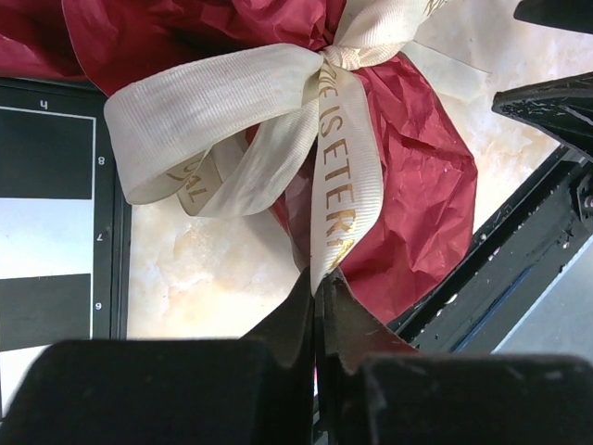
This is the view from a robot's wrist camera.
* **nearer item, point x=403, y=57 vs point x=582, y=167:** point x=403, y=57
* **measured depth of point x=2, y=209 (centimeters):** 17
* **relative depth point x=518, y=56 wrt point x=343, y=194 (centimeters):** 19
* **distance from point x=321, y=286 to point x=578, y=179 (centimeters):** 42
* **point x=578, y=179 z-depth (centimeters):** 41
* **point x=321, y=286 camera depth (centimeters):** 12
* **point x=403, y=57 to point x=343, y=194 dist (centimeters):** 10
